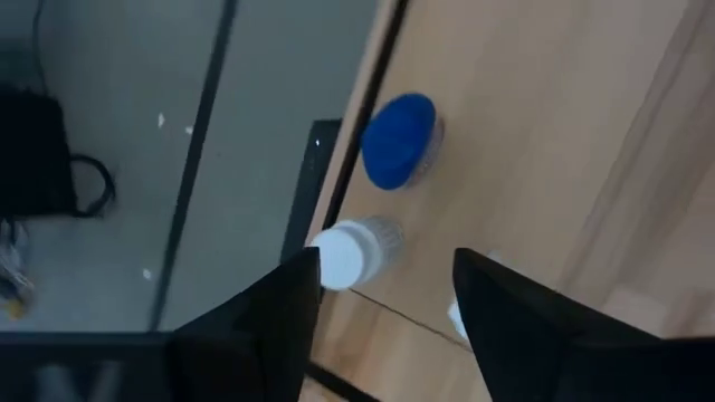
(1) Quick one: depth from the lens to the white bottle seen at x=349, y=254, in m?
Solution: 0.247 m
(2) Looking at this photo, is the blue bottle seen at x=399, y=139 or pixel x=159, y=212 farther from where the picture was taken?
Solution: pixel x=159, y=212
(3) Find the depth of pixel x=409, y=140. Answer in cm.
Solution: 23.3 cm
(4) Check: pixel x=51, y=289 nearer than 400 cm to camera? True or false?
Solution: true
